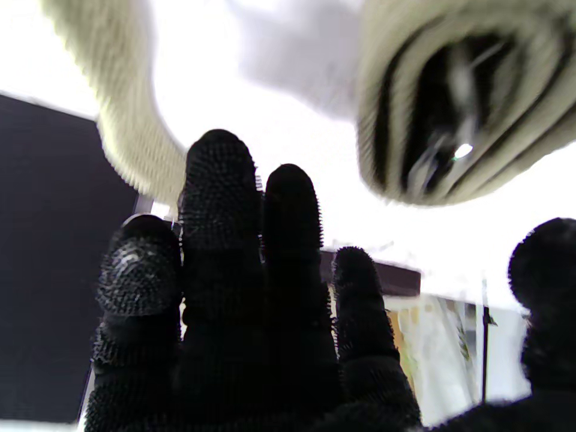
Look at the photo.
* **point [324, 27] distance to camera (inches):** 3.9
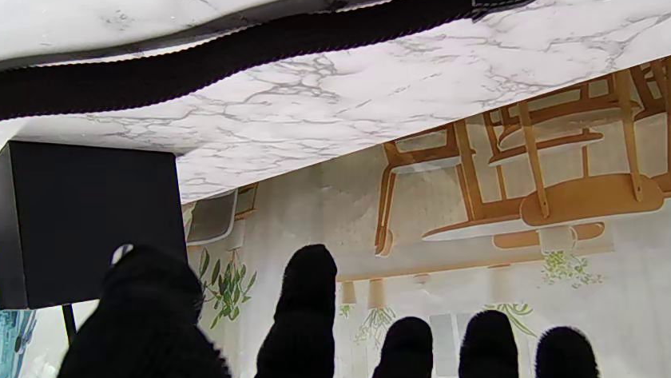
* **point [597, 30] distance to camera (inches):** 12.1
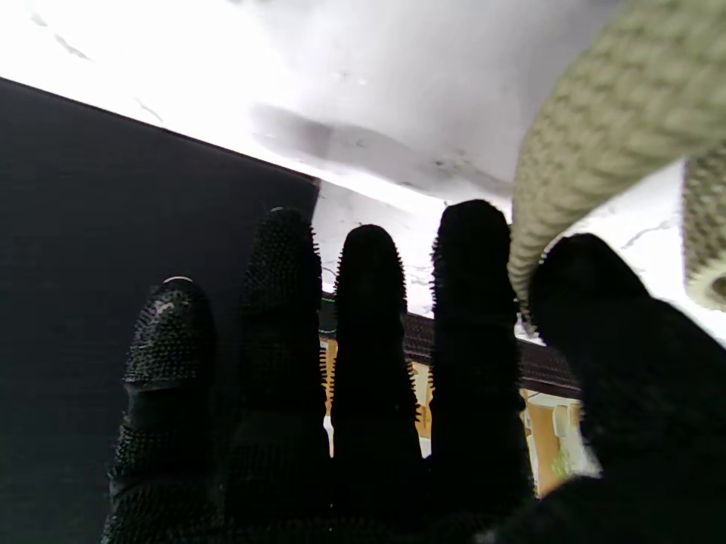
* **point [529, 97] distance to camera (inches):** 3.8
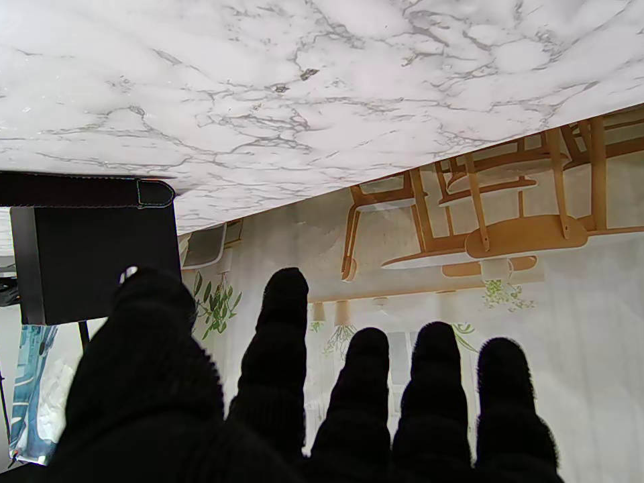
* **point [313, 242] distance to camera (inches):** 30.9
